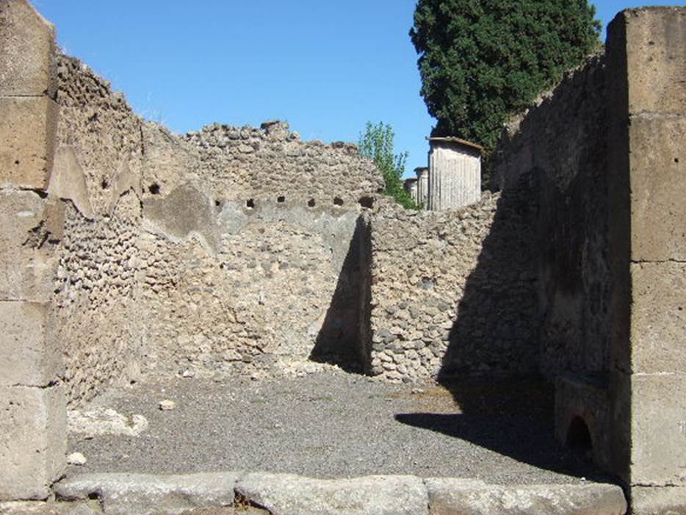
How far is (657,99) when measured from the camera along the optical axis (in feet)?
14.7

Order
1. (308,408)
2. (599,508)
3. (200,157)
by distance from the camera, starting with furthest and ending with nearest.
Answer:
1. (200,157)
2. (308,408)
3. (599,508)

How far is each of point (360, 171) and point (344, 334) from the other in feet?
7.45

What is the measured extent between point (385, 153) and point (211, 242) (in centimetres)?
1488

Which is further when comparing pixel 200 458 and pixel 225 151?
pixel 225 151

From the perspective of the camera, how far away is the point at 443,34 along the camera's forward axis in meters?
20.4

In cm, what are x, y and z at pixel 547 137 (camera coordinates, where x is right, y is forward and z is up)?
(231, 865, 135)

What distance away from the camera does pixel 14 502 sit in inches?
177

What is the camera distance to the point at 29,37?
180 inches

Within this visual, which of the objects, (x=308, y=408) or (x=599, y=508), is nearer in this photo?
(x=599, y=508)

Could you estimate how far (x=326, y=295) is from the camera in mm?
10413

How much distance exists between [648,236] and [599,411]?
125cm

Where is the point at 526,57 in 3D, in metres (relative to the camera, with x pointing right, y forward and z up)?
(4.69, 19.48, 5.09)

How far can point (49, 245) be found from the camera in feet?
15.5

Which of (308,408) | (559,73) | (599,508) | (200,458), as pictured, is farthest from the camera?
(559,73)

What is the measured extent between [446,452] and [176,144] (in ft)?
19.4

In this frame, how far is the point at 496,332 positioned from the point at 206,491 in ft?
17.4

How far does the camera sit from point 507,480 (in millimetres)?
4746

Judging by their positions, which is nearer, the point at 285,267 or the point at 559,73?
the point at 285,267

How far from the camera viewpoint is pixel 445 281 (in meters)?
9.08

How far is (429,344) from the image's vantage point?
9.01 metres

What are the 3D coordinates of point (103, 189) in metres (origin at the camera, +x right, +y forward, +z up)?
(-2.53, 8.09, 0.71)

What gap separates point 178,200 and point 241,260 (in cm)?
114
